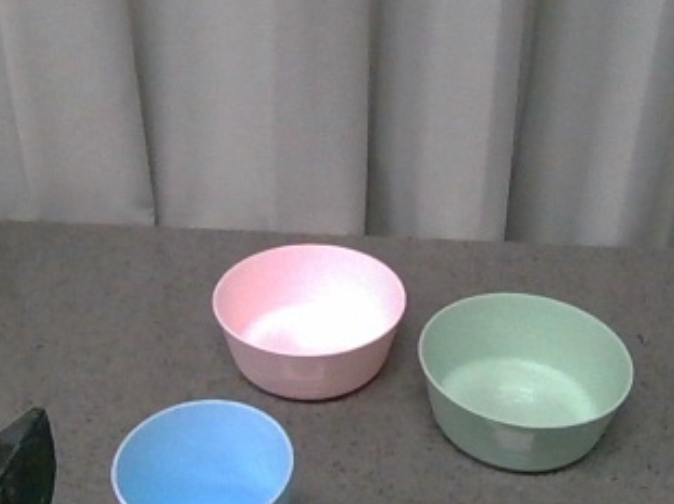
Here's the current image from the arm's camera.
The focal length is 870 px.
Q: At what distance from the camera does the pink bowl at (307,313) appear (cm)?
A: 58.7 cm or so.
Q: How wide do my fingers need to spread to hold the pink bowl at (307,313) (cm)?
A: Somewhere near 11.2 cm.
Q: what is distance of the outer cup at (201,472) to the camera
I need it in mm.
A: That's 411 mm.
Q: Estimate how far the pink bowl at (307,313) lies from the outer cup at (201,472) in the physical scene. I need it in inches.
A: Roughly 7.5 in in a straight line.
